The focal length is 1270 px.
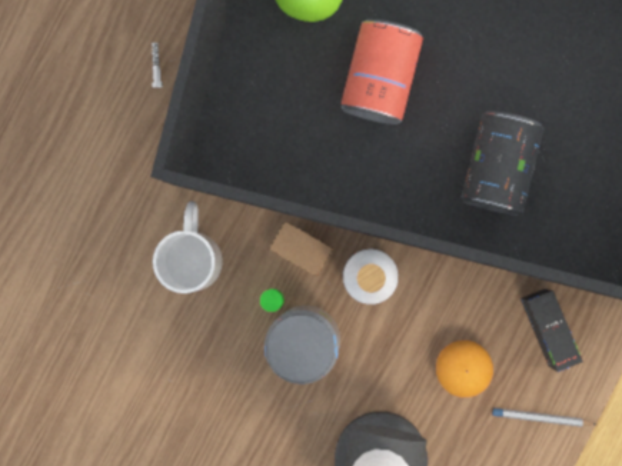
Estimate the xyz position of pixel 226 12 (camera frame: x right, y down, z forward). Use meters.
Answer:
(-0.103, -0.270, 1.549)

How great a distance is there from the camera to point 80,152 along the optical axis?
5.126 ft

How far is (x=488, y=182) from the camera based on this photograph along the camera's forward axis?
1468mm

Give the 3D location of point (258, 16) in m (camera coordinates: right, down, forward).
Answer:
(-0.065, -0.265, 1.554)

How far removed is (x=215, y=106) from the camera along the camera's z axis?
155.4 cm

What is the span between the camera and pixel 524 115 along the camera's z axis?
153.9 cm

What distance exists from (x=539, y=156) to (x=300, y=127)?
290 millimetres

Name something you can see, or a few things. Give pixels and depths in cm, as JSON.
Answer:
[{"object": "box", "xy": [551, 329], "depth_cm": 146.3}, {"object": "can", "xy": [382, 70], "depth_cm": 147.3}, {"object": "jar", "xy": [302, 345], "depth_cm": 139.4}]

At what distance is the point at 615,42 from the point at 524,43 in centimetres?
11.0

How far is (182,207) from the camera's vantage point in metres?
1.557

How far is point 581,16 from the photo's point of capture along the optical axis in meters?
1.538

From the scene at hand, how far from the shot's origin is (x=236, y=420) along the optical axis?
5.084 feet

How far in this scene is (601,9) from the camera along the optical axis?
1538 millimetres
